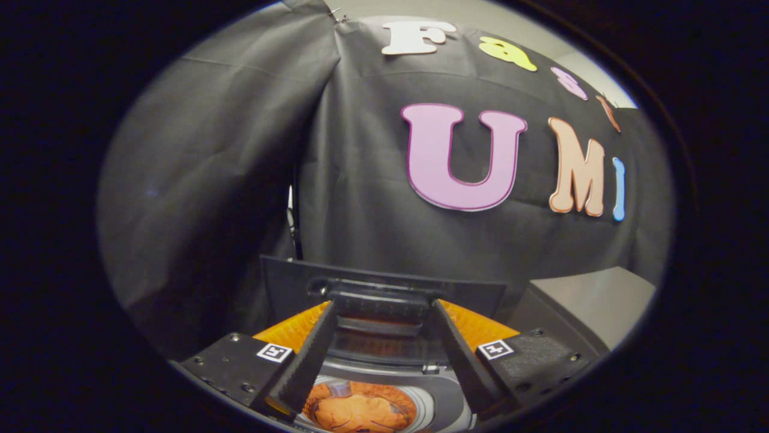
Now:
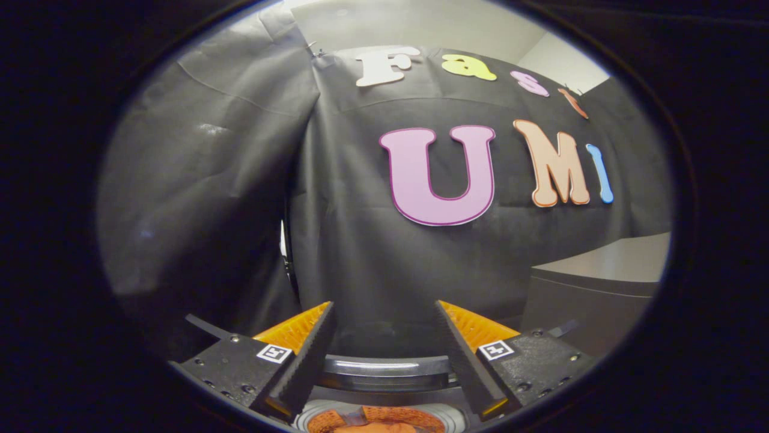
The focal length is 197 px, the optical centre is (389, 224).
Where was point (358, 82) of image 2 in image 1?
[384, 49]
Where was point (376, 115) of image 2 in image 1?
[402, 85]
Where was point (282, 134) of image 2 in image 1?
[294, 101]
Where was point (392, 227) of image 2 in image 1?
[403, 204]
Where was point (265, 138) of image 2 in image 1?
[276, 107]
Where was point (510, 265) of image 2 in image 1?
[511, 259]
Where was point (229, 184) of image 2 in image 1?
[235, 160]
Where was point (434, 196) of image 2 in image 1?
[451, 178]
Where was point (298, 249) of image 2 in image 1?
[306, 219]
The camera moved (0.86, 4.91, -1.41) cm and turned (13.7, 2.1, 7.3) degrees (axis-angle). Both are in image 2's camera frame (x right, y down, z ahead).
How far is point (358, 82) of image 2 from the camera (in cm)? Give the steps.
In image 1: (384, 49)
Lens distortion: too large to triangulate
Depth ≈ 49.9 cm
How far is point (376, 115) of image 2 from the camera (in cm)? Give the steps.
In image 1: (402, 85)
Lens distortion: too large to triangulate
Depth ≈ 50.4 cm
